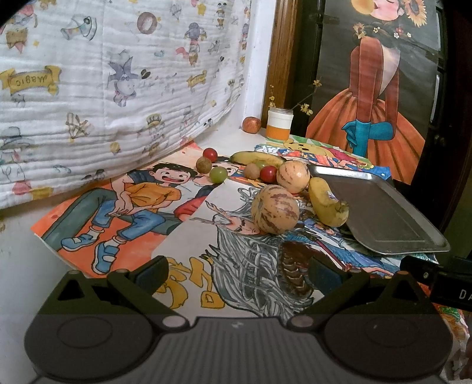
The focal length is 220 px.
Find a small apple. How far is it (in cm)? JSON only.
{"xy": [251, 124], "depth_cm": 71.9}
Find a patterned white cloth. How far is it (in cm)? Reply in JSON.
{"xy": [107, 86], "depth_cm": 19.7}
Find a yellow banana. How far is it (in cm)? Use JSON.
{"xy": [332, 211], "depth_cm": 24.0}
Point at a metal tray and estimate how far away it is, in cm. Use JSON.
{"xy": [382, 220], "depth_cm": 30.2}
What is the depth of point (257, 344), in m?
0.049
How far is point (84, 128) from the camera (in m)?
0.190
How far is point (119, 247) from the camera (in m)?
0.181
